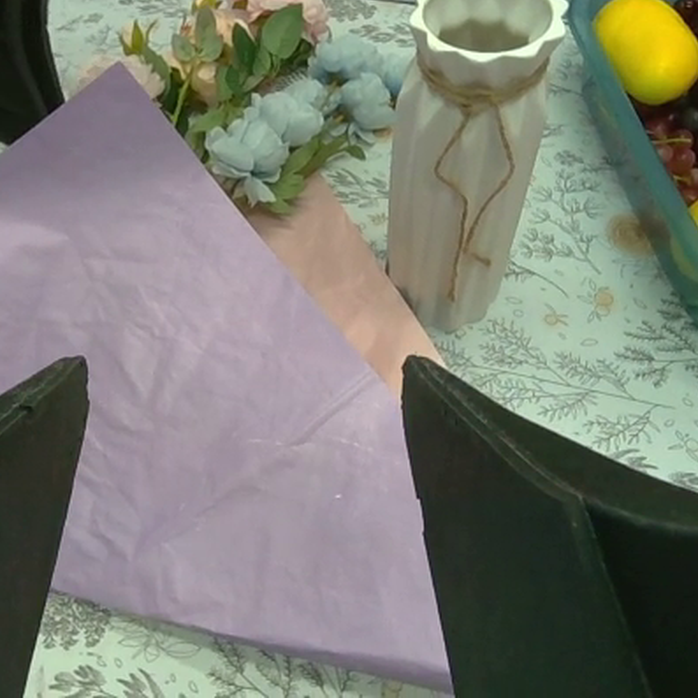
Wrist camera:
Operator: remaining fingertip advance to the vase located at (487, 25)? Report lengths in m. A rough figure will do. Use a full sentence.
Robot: Along the gripper's pointing direction, the vase lies ahead of the fingertips by 0.25m.
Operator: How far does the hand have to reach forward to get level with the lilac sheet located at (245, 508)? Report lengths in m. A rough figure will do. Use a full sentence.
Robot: Only counting the approach direction, the lilac sheet is forward of the fingertip plane by 0.09m.
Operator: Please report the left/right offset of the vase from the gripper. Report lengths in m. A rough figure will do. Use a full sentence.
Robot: The side offset from the fingertips to the vase works out to 0.12m to the right.
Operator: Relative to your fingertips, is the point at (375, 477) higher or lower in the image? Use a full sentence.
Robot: In the image, the point at (375, 477) appears lower than the fingertips.
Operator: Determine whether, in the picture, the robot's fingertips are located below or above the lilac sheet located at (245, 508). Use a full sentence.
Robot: In the picture, the robot's fingertips are above the lilac sheet located at (245, 508).
